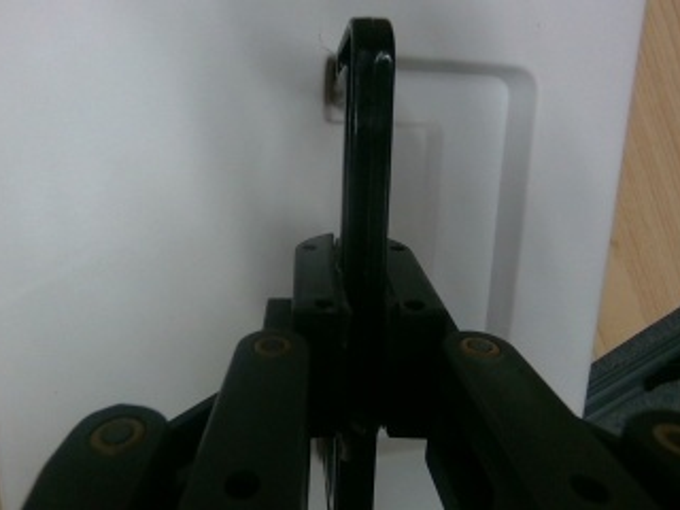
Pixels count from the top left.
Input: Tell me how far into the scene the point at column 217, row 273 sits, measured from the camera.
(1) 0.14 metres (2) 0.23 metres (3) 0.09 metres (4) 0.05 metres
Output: (1) 0.14 metres
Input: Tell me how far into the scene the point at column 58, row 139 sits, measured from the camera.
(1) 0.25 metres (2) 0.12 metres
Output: (2) 0.12 metres
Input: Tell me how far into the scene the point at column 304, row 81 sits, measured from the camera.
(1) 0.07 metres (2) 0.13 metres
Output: (2) 0.13 metres
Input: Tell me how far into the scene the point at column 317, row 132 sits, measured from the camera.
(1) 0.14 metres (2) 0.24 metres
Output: (1) 0.14 metres
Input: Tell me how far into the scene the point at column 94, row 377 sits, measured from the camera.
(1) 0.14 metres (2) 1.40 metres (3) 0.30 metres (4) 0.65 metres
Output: (1) 0.14 metres
